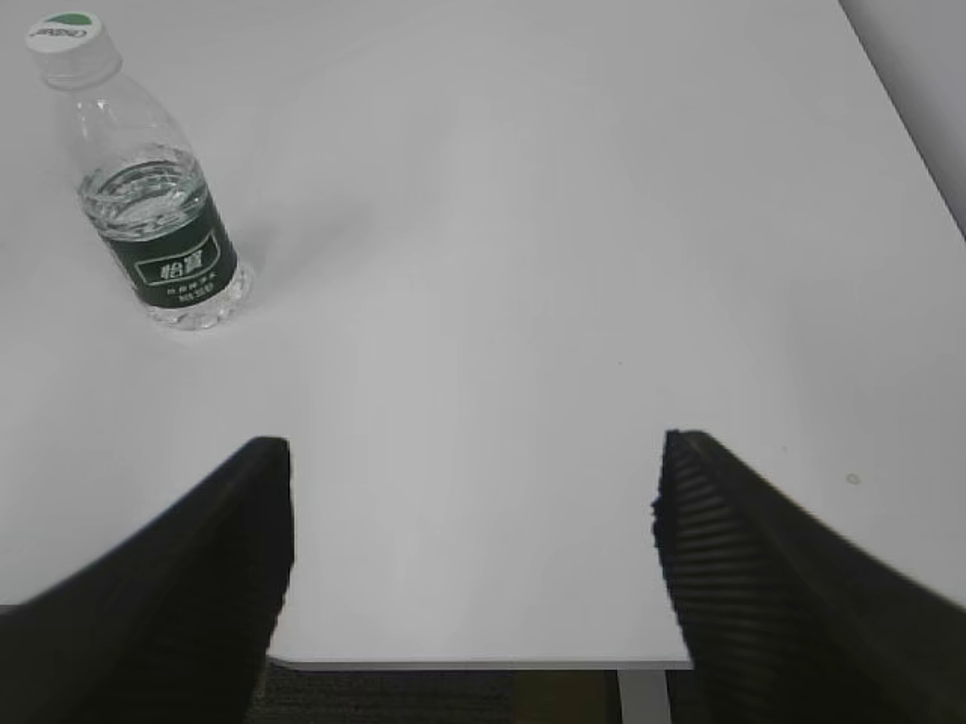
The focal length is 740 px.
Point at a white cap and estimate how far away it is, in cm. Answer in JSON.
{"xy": [76, 53], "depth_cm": 30.7}
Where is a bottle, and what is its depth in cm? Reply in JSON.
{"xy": [139, 180], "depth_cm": 35.4}
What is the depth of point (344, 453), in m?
0.38
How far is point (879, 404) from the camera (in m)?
0.39
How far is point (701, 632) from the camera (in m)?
0.10
